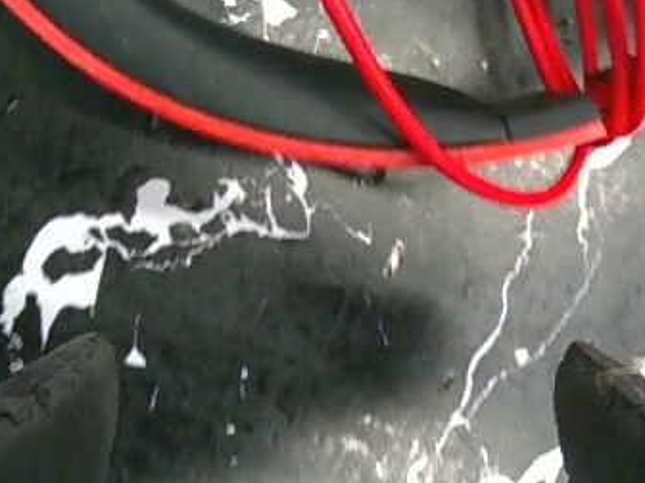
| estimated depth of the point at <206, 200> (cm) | 16.7 |
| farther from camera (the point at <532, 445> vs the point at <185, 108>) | point at <532, 445> |
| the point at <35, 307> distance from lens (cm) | 16.4 |
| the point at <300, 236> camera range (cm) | 17.1 |
